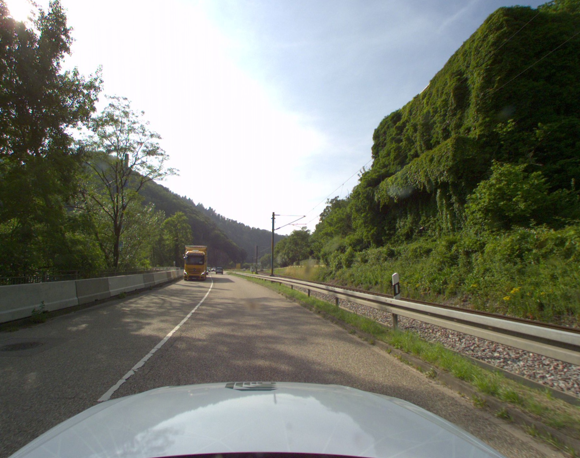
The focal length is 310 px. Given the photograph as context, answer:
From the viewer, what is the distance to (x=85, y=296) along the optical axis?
35.8 feet

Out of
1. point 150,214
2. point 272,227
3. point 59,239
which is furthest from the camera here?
point 272,227

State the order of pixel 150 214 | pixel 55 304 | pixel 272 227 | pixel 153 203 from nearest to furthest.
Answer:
1. pixel 55 304
2. pixel 150 214
3. pixel 153 203
4. pixel 272 227

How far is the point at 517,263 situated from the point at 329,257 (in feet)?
83.7

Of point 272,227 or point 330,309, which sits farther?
point 272,227

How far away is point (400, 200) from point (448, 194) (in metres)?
6.80

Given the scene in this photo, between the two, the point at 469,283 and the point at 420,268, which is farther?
the point at 420,268

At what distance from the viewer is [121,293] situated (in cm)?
1445

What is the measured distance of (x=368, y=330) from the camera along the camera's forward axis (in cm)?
677

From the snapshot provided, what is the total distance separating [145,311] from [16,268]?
4.64 metres

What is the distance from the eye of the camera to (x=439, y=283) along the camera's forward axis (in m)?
15.5

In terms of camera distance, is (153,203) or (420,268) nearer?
(420,268)

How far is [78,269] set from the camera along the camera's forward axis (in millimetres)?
13199

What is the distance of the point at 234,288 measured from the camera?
21.9 m

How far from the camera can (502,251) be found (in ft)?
42.2

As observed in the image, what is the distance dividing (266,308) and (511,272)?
8797 millimetres

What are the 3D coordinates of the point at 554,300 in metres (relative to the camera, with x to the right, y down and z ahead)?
(7.45, 2.09, 9.89)

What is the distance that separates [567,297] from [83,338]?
41.6ft

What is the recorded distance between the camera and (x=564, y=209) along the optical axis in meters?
15.9

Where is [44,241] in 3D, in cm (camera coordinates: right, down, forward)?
(-1025, 47, 1162)

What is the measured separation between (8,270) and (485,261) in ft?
58.9

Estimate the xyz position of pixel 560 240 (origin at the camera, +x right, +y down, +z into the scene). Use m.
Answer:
(8.60, 0.45, 11.41)

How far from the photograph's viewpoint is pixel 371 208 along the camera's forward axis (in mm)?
32725
